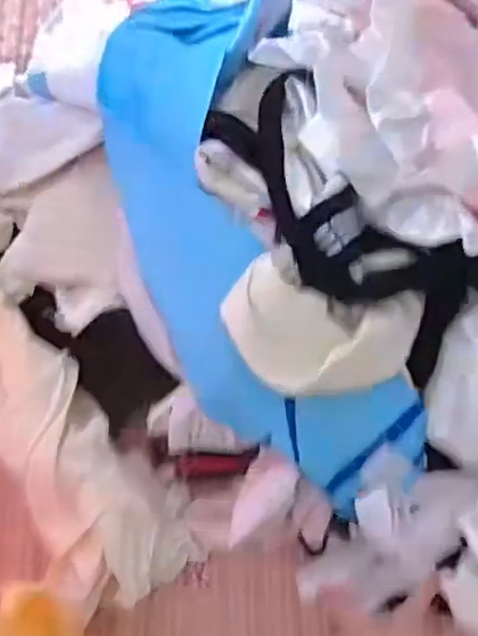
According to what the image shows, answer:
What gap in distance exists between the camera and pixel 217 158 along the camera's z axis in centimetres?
55.4

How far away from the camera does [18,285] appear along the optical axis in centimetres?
62.5

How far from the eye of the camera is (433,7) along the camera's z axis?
22.61 inches

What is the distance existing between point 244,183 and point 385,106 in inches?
4.89

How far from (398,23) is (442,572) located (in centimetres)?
46.3

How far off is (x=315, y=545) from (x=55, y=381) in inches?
11.77

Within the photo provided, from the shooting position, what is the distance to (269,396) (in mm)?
543

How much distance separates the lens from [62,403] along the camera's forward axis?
22.77 inches

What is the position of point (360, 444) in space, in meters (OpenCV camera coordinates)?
(0.107, 0.114, 0.552)

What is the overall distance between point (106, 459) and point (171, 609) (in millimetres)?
172

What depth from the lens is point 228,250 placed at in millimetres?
553

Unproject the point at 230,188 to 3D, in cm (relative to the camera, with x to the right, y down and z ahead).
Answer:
(-0.7, -10.3, 55.1)

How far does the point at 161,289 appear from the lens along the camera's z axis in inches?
21.95

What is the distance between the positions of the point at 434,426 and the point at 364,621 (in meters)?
0.198

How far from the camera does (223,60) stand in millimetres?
595

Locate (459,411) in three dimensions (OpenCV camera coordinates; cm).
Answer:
(20.1, 8.7, 57.4)

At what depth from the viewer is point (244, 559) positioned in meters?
0.630

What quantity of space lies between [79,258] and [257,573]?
1.185 feet
